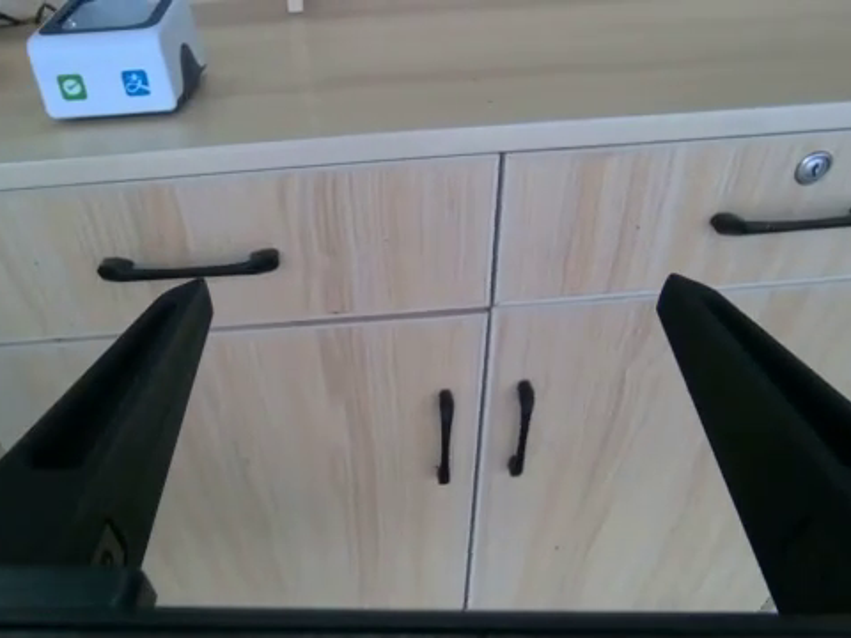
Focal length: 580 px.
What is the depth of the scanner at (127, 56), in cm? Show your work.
Physical span ≈ 12.6 cm
Edges: (31, 63), (203, 51)
Apparent span = sqrt((203 - 31)^2 + (63 - 51)^2) = 172 px
Distance = focal length * physical span / apparent span = 580 * 12.6 / 172 = 42.5 cm
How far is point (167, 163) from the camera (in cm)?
38.3
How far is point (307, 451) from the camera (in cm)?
60.2
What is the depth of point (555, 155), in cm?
40.3
